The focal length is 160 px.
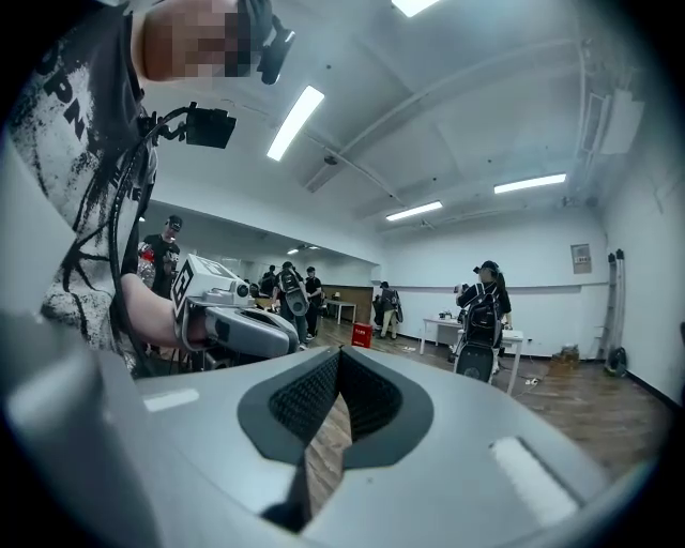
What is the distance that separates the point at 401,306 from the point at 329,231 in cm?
291.9

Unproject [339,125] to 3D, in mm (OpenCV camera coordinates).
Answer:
(-47, -2152, 2006)

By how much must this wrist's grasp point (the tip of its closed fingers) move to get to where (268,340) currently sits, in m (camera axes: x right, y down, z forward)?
(-0.064, 0.017, 0.032)

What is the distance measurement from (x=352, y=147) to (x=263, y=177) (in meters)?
1.875

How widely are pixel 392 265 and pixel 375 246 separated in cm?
79.1

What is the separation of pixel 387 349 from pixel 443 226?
3.345m

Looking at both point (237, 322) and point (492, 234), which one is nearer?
point (237, 322)

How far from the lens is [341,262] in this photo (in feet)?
19.570

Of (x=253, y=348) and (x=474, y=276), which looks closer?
(x=253, y=348)

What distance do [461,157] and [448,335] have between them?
378.4cm

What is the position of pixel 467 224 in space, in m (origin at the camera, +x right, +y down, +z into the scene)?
(3.046, -1.052, 3.342)

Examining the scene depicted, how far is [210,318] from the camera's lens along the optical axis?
152mm

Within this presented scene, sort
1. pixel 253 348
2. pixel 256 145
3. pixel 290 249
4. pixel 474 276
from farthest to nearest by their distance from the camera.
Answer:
pixel 290 249 → pixel 474 276 → pixel 256 145 → pixel 253 348

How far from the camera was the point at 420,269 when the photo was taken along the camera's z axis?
13.686 ft

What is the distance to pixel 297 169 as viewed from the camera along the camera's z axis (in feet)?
9.640

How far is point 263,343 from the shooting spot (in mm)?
138

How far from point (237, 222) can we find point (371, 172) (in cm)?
275.2

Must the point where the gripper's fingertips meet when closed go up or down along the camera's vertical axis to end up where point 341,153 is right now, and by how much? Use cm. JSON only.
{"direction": "up", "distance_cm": 195.3}

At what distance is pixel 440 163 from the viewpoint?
233.3 cm

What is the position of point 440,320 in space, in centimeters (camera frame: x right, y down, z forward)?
(191.1, 104.9, 281.8)

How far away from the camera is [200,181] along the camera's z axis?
2.190 m

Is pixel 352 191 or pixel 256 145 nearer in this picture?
pixel 256 145

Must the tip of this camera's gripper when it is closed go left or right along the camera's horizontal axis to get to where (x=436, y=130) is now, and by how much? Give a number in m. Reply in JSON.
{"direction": "right", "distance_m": 1.383}

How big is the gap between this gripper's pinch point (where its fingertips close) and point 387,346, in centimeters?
378.7

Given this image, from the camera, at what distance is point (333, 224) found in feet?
12.894

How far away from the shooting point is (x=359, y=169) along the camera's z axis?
7.983 ft

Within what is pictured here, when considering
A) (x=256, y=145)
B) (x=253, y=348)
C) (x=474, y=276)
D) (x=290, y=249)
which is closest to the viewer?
(x=253, y=348)
